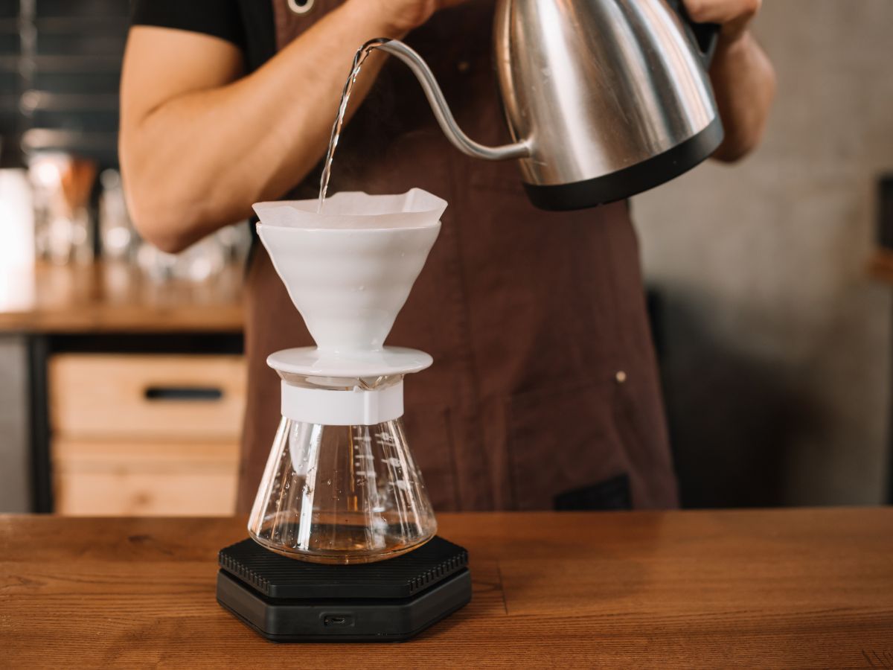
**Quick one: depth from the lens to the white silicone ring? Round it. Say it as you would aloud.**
thirty-five inches

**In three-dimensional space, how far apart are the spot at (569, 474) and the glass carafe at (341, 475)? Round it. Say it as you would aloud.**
sixteen inches

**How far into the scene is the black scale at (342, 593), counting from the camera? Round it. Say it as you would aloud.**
thirty-five inches

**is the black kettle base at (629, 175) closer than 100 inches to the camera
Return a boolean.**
true

